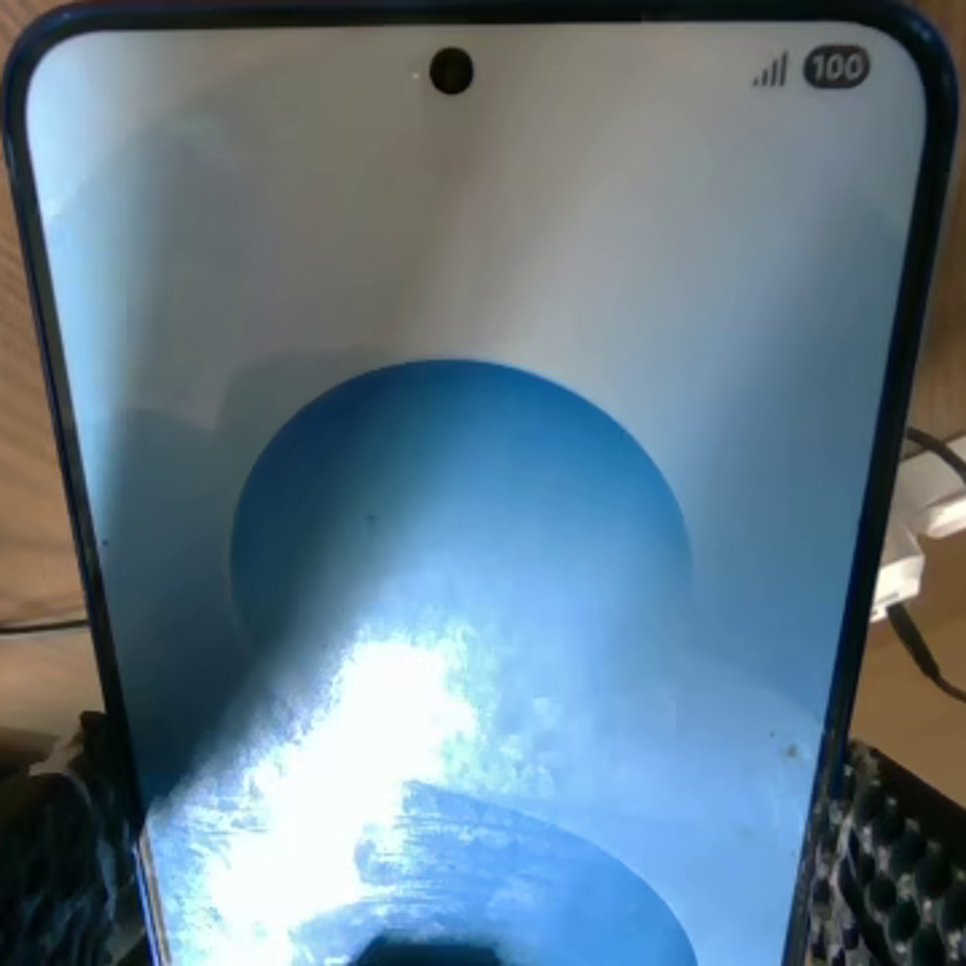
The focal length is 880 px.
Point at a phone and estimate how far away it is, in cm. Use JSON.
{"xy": [478, 256], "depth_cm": 6.6}
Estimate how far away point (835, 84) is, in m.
0.060
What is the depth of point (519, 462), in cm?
7.3
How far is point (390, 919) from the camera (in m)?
0.093
